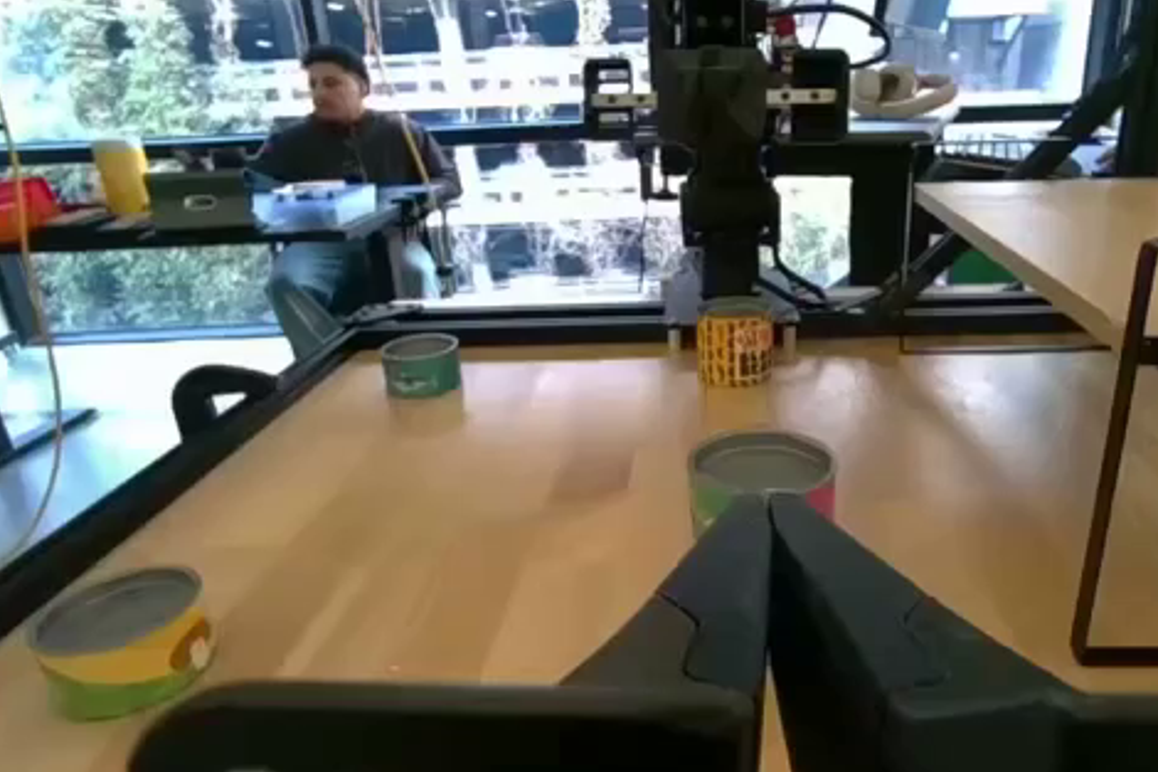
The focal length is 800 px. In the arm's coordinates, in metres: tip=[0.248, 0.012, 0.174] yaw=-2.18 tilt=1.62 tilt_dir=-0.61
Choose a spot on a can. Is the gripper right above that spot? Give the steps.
Can: pixel (121, 640)
Going straight down, the gripper lands: below the picture
Offset right in the picture ≈ -0.247 m
Offset up in the picture ≈ 0.183 m
Picture right, in the arm's axes = (cos(yaw), sin(yaw)) = (cos(-2.18), sin(-2.18)) = (-0.572, -0.820)
Picture up, in the arm's axes = (-sin(yaw), cos(yaw)) = (0.820, -0.572)
Move = offset right * picture right + offset up * picture up = -0.247 * (-0.572, -0.820) + 0.183 * (0.820, -0.572) = (0.291, 0.098) m
New position = tip + move = (0.248, 0.012) + (0.291, 0.098) = (0.539, 0.110) m
Length of the move = sqrt(0.291^2 + 0.098^2) = 0.307 m
Lined up (within 0.02 m)? 0.307 >= 0.02, so no
